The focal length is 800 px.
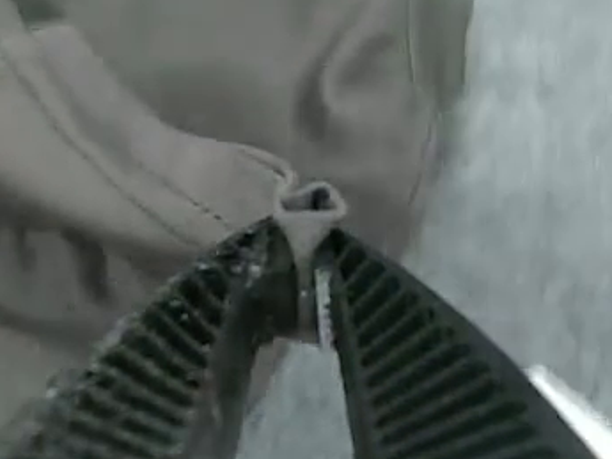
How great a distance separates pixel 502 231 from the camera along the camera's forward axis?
11.46 inches

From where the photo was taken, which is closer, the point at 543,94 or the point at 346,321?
the point at 346,321

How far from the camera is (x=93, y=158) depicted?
0.23 metres

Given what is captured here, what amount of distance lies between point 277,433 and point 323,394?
0.02 meters

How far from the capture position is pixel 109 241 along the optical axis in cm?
23.5

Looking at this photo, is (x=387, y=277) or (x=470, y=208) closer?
(x=387, y=277)

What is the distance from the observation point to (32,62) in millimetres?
231

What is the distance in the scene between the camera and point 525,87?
0.30 metres

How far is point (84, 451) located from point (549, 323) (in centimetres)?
23.2

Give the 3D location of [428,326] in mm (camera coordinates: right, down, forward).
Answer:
(16, 13, 108)

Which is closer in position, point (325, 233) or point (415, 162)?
point (325, 233)

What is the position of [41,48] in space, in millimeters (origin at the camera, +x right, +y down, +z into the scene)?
(-77, -53, 233)

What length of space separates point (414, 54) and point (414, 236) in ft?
0.21

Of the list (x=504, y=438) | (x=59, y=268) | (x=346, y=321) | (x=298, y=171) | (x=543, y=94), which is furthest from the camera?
(x=543, y=94)

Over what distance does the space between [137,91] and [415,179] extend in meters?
0.10

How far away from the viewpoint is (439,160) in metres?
0.29

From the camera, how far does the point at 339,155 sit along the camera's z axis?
0.887 feet

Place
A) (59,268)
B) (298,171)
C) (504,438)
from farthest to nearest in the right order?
1. (298,171)
2. (59,268)
3. (504,438)

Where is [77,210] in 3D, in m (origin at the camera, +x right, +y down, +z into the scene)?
(-0.064, -0.006, 0.229)

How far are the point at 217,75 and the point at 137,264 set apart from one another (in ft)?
0.23

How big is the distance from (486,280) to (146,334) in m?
0.20

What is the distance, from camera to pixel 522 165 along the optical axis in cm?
29.6

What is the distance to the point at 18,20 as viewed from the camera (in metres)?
0.23
